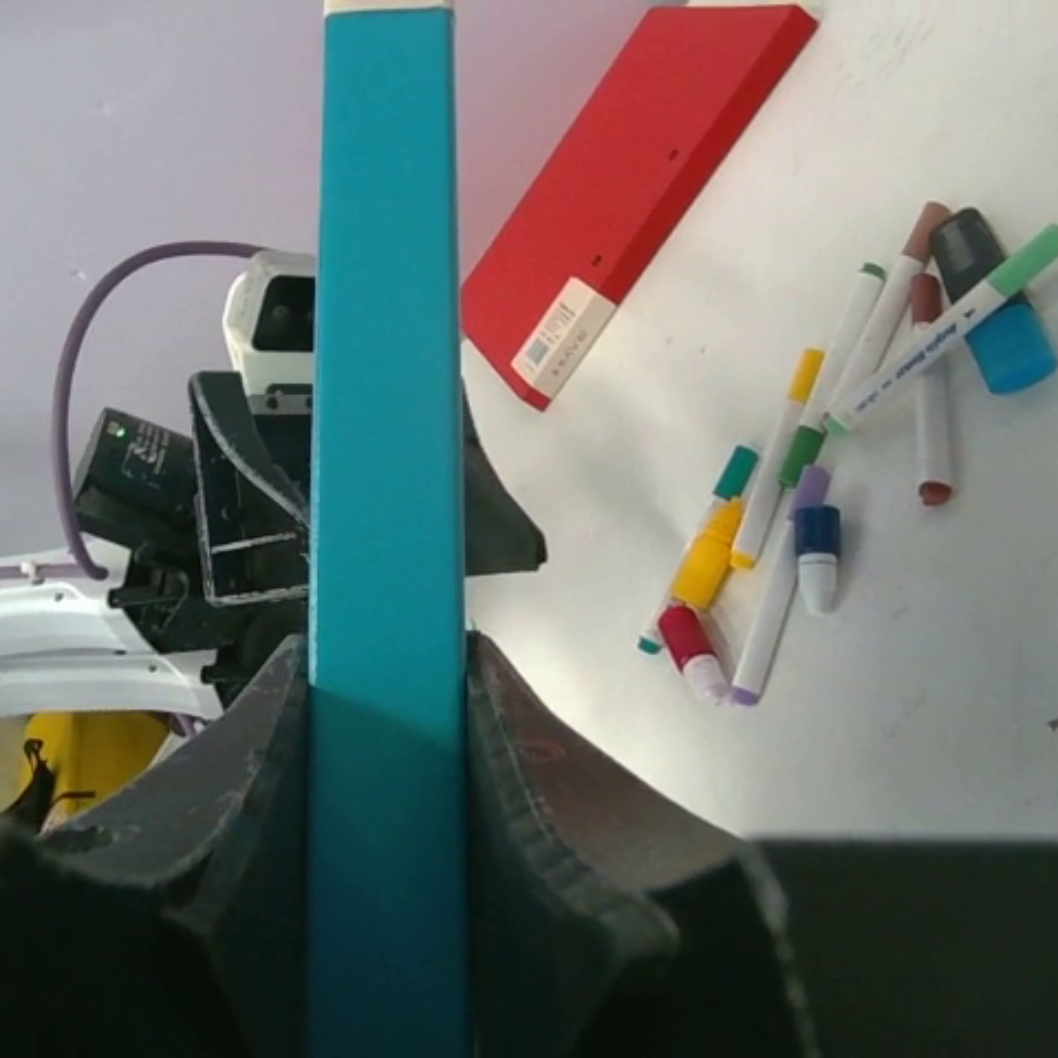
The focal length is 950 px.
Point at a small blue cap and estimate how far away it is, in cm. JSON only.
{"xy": [1012, 351], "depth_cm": 39.5}
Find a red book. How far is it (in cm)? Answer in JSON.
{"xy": [706, 56], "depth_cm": 66.4}
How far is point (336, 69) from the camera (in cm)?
14.3
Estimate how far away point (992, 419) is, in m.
0.405
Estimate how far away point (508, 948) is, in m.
0.081
